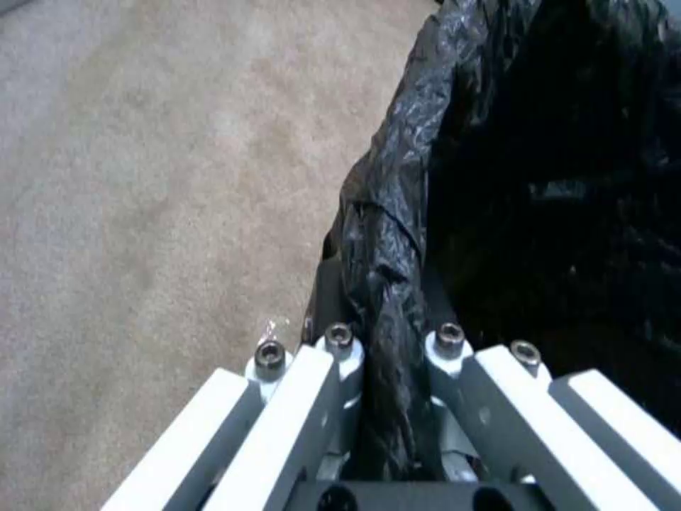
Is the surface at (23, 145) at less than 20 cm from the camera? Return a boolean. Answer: False
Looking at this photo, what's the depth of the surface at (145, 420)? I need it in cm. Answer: 36.5 cm
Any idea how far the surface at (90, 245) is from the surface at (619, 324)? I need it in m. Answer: 0.521 m
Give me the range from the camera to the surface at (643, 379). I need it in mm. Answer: 200 mm
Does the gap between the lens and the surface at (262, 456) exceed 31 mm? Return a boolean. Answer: True
